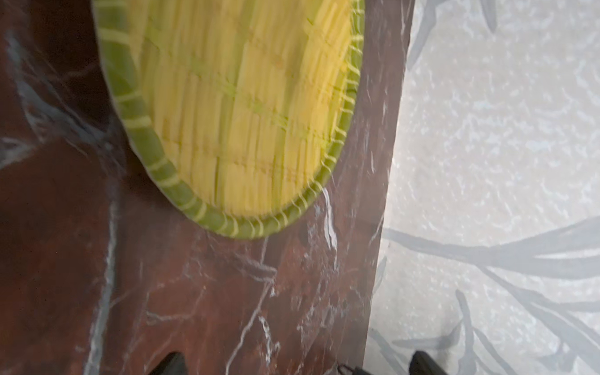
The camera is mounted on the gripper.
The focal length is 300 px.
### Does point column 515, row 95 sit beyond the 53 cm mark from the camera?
no

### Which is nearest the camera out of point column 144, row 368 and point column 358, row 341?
point column 144, row 368

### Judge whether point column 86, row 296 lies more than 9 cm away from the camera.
yes

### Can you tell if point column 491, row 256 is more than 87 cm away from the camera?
no

